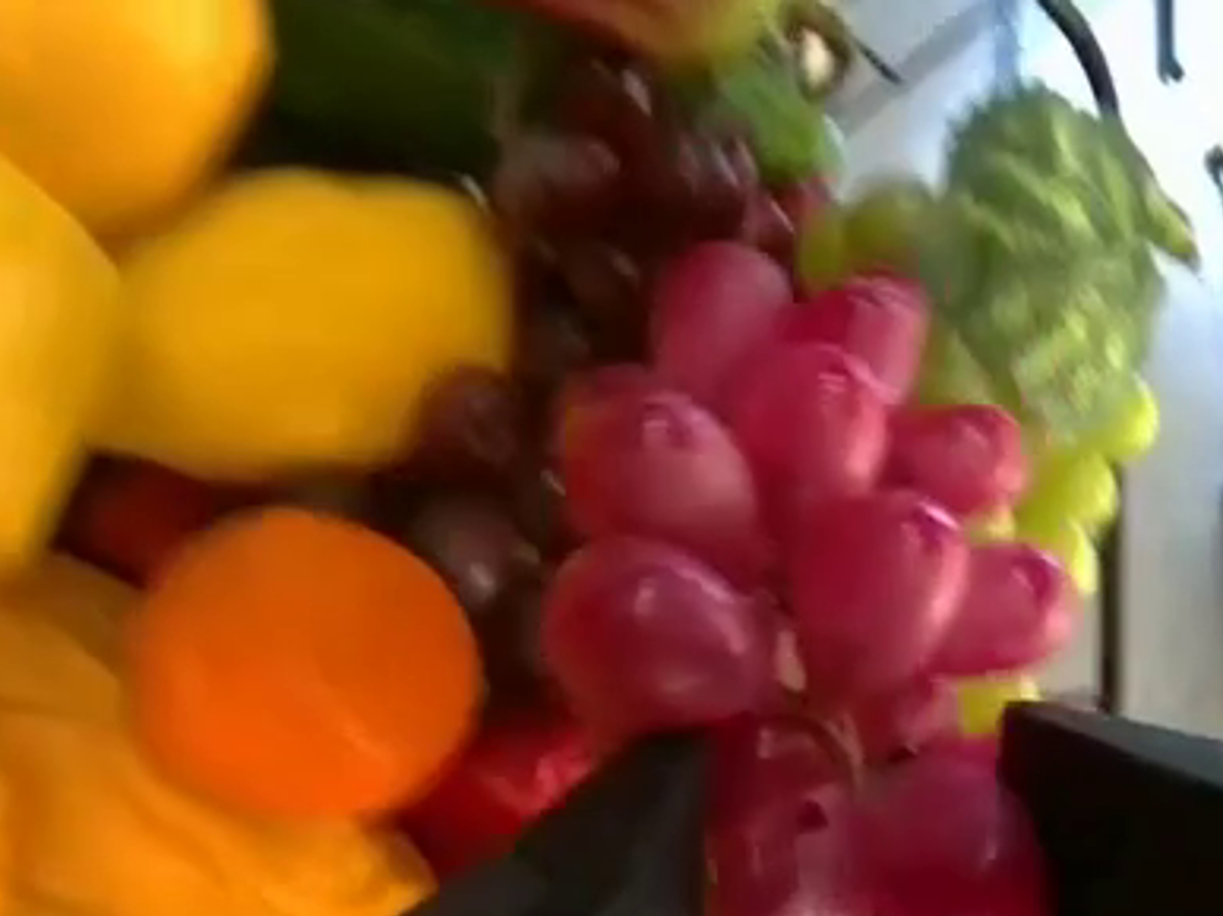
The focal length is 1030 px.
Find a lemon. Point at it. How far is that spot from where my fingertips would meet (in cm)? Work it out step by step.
Where the fingertips would meet: pixel (860, 745), depth ~ 10.9 cm
Lemon: pixel (317, 295), depth ~ 14.5 cm
Forward = object depth - fingertip depth = 14.5 - 10.9 = 3.6 cm
Right of the fingertips ~ -7.3 cm
Down from the fingertips ~ -5.8 cm
Distance = sqrt(forward**2 + right**2 + down**2) = sqrt(3.6**2 + (-7.3)**2 + (-5.8)**2) = 10.0 cm
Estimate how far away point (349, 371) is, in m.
0.149
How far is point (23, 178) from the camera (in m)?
0.112
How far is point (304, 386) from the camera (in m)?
0.146
